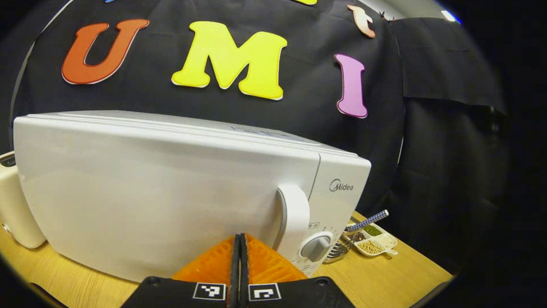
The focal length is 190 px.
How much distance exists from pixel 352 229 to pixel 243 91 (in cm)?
47.4

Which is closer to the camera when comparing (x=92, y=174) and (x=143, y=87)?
(x=92, y=174)

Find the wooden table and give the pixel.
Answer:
(395, 285)

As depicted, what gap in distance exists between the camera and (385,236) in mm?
378

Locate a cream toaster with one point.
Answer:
(9, 199)

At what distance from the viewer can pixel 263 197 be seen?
0.432 ft

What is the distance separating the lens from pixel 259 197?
131 mm

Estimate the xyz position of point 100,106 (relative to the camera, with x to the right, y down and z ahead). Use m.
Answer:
(-0.477, -0.160, 0.324)

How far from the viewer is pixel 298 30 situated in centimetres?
53.0

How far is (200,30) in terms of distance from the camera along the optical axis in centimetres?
41.5

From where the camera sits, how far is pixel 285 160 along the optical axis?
0.429 ft

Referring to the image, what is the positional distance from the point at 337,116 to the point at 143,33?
28.20 inches

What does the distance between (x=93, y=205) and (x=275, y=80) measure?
1.818 ft

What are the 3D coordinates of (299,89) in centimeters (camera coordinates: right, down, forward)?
(8.8, -22.9, 54.8)

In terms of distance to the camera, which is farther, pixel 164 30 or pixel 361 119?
pixel 361 119

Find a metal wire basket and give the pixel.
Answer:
(342, 244)

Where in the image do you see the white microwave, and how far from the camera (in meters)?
[154,199], 0.102 meters

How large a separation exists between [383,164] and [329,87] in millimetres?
451

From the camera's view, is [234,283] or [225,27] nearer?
[234,283]

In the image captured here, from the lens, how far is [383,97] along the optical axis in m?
0.676

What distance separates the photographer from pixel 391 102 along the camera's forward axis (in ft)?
2.296

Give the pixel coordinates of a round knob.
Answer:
(317,246)
